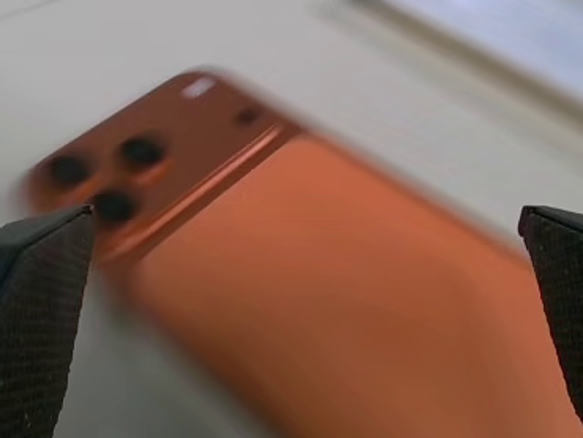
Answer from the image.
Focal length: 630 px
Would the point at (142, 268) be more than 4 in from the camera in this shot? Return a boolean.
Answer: True
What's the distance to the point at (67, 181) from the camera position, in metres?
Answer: 0.160 m from the camera.
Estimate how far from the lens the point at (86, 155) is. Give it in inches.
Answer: It's roughly 6.6 in from the lens.
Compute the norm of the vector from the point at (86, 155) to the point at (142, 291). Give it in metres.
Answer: ~0.051 m
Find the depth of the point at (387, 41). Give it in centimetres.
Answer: 23.8 cm, roughly.
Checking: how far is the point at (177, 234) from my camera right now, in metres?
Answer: It's 0.149 m away.
